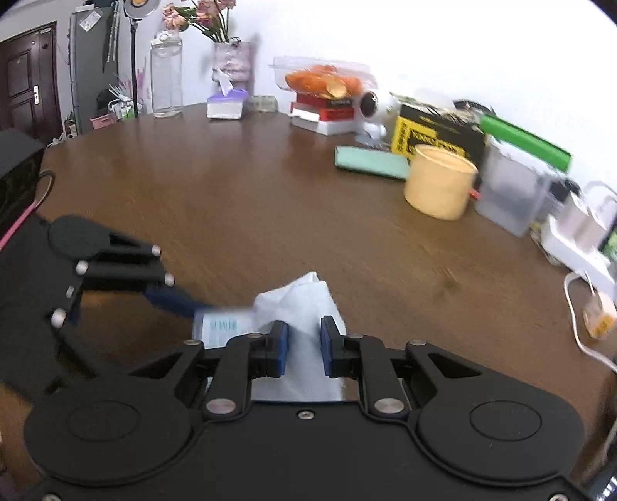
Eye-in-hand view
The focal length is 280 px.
Please report the distance between the lens and the tissue seen at column 304, row 304. Use millimetres. No need to be exact. Digits only. Answer: 150
Please report the distance between the lens and the box seen at column 221, row 328. Use millimetres. No need to be exact. Digits only. Answer: 171
Please report the distance between the lens and point column 375, row 398. Use millimetres. No need to be exact. Digits only. Answer: 60
Please report the distance between the lens and point column 455, row 126. Use millimetres. No need to be exact. Digits only. Answer: 436
Please report the distance between the lens and point column 530, row 200. Use millimetres. No need to be exact. Digits only. Answer: 315
Please report the distance between the lens and point column 470, row 447. Use millimetres. No need to be exact. Digits only. Answer: 39
For this image, determine the depth of point column 231, row 203. Use millimetres. No need to be exact. Digits only. Answer: 344
